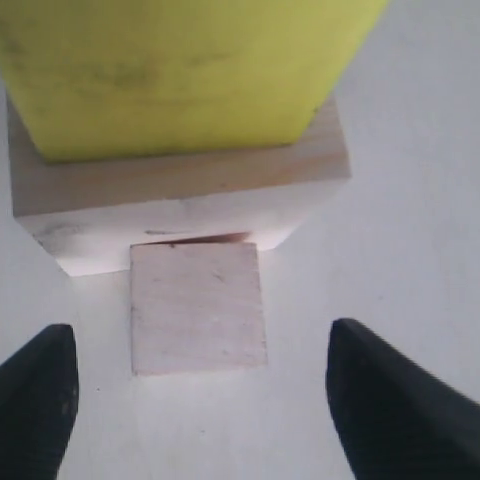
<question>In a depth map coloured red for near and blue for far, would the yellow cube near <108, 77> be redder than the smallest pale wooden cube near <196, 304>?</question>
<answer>yes</answer>
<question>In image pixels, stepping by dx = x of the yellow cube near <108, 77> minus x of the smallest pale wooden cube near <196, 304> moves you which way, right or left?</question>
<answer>left</answer>
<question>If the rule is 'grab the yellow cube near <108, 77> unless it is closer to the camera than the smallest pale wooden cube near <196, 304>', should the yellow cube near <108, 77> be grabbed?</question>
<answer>no</answer>
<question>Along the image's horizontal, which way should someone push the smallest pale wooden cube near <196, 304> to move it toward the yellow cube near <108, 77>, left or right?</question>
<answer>left</answer>
